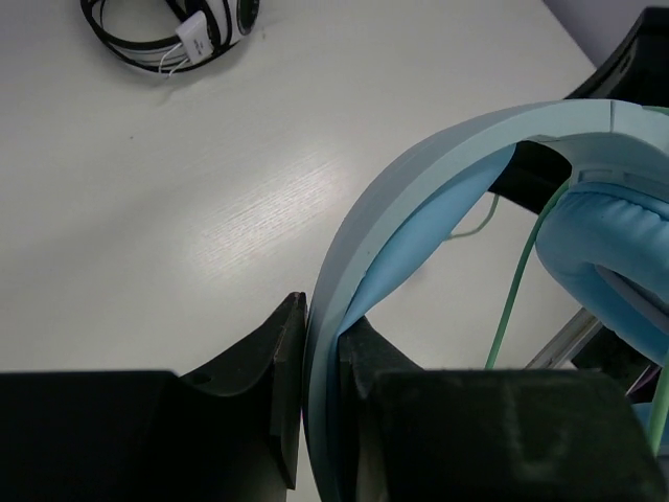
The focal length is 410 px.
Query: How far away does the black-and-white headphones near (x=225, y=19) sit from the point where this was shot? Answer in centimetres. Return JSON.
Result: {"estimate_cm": 41.2}
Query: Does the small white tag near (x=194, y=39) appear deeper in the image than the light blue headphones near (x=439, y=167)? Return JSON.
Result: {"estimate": true}
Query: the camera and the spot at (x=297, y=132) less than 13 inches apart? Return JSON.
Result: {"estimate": false}
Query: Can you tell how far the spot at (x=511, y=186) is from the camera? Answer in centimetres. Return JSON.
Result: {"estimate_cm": 24.3}
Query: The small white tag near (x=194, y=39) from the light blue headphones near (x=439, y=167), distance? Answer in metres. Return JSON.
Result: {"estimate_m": 0.396}
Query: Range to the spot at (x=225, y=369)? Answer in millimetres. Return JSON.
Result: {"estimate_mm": 79}
